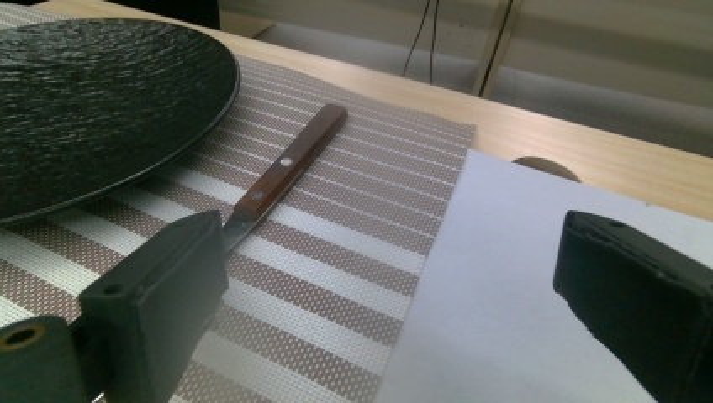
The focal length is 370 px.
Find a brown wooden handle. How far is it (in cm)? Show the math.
Pixel: (315, 136)
Endpoints: (282, 154), (302, 172)
Span in pixels = sqrt((302 - 282)^2 + (172 - 154)^2) = 27 px
True span ≈ 1.5 cm
Depth = focal length * true span / span in pixels = 370 * 1.5 / 27 = 20.6 cm
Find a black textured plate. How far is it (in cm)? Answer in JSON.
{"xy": [120, 88], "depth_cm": 23.4}
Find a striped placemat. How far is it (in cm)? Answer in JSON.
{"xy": [295, 346], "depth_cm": 13.2}
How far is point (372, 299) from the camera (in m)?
0.147
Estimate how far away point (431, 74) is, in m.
1.307
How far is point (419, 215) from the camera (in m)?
0.180
